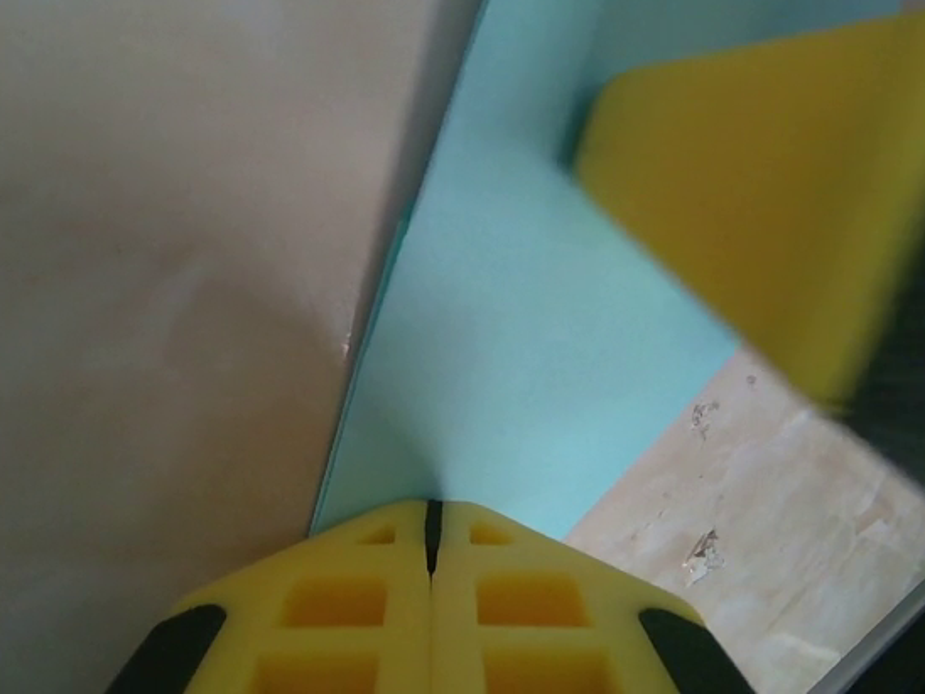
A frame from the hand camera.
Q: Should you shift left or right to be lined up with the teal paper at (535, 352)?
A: right
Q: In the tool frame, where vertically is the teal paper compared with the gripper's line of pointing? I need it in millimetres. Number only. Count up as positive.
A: 22
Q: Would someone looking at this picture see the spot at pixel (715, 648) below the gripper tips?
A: yes
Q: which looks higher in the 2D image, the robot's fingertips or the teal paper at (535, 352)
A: the teal paper at (535, 352)
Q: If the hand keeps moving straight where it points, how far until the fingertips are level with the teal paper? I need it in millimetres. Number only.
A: 14
